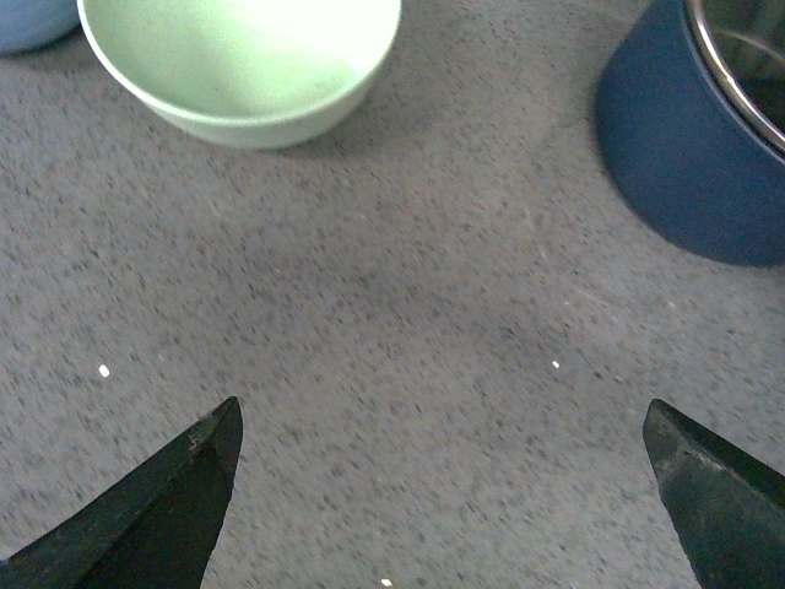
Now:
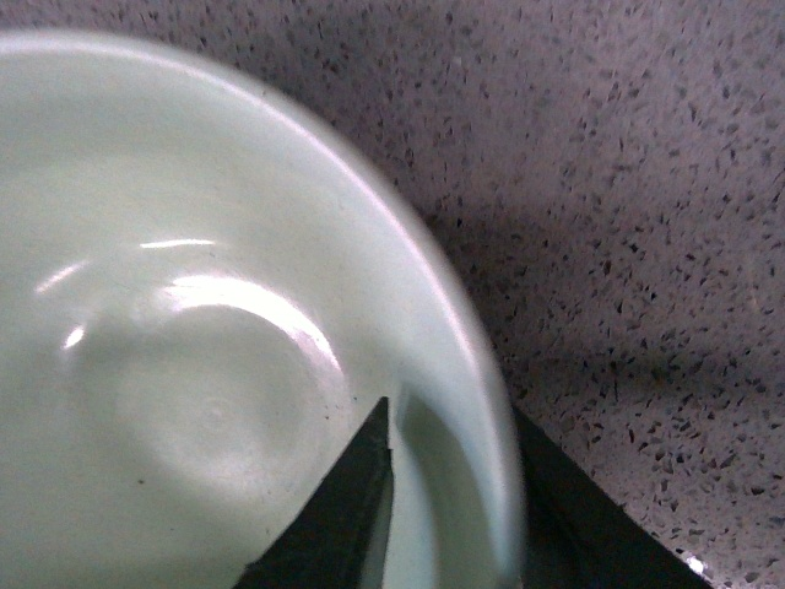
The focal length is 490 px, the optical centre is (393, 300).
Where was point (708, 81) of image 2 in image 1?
[498, 22]
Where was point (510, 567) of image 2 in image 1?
on the gripper
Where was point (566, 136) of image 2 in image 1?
[444, 21]
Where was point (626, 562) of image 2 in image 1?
on the gripper
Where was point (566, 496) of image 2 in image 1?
on the gripper
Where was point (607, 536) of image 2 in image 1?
on the gripper
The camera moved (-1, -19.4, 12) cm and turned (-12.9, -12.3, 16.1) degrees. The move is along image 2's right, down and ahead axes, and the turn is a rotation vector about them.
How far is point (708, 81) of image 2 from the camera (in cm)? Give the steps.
In image 1: (498, 22)
Lens distortion: small
With the camera's turn undone = (498, 22) rotated by (12.9, 12.3, -16.1) degrees = (523, -214)
Disparity in y = -214 − 81 = -295 px
Pixels from centre = -214 − 300 = -514 px
Depth = (focal length × move down − pixels from centre × move ahead) / disparity = (490 × (-19.4) − (-514) × 12) / (-295) = (-9506 − (-6168)) / (-295) = -3338 / (-295) = 11.3 cm
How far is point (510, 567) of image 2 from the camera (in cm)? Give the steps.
In image 1: it moves with the camera, so can't triangulate
Depth by eye ≈ 6.0 cm
